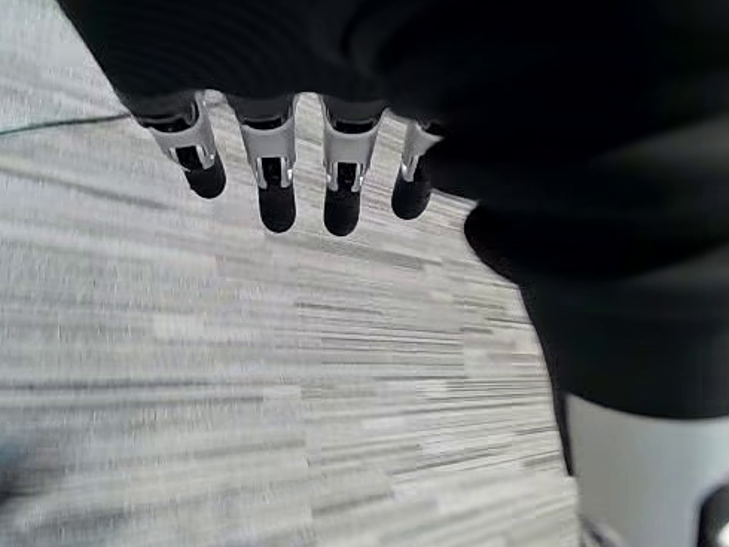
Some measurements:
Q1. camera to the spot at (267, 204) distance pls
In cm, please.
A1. about 17.8 cm

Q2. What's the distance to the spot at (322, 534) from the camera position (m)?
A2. about 0.719 m

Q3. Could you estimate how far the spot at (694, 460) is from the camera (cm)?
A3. about 6.6 cm

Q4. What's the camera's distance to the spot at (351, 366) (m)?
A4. about 0.844 m

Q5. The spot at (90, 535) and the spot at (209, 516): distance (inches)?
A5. about 5.7 in

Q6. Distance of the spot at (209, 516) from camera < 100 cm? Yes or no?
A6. yes

